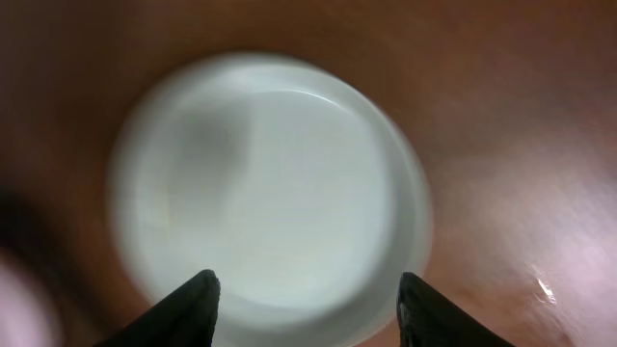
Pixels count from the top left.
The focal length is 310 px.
- How far apart are the surface at (x=317, y=225) and the surface at (x=83, y=160) in real space, point to point?
- Estimated: 18 centimeters.
- Tell me the distance from the viewpoint to the surface at (x=247, y=331).
- That's 22 centimeters.
- does the surface at (x=83, y=160) sit closer to the lens than the surface at (x=381, y=139) does
- No.
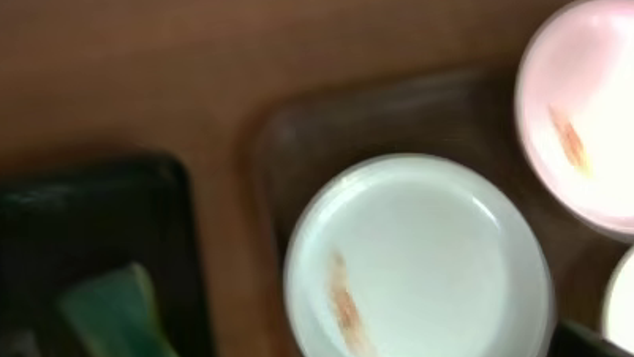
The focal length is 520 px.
- How far apart are the surface at (x=269, y=117) and the surface at (x=413, y=346) in real space, point to point?
- Estimated: 21 centimeters.
- Tell me the distance from the viewpoint to the surface at (x=198, y=40).
- That's 43 centimeters.
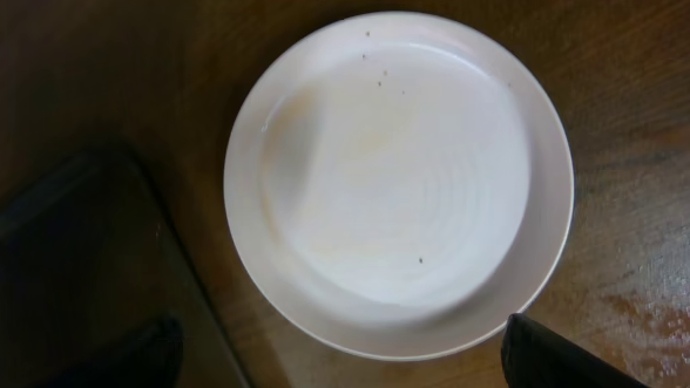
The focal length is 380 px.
- How far apart are the surface at (x=99, y=110) and the surface at (x=383, y=190) in real space, point to point?
- Estimated: 23 centimeters.
- Tell me the distance from the viewpoint to the surface at (x=378, y=109).
- That's 23 centimeters.
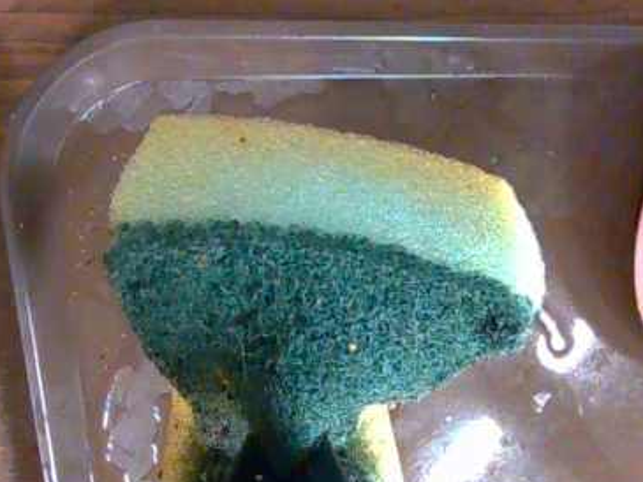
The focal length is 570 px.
- How far apart are the surface at (x=251, y=331) and the surface at (x=386, y=157) in real space, point to point?
- Estimated: 3 centimeters.
- Tell me the distance from the viewpoint to the surface at (x=497, y=331).
- That's 8 centimeters.
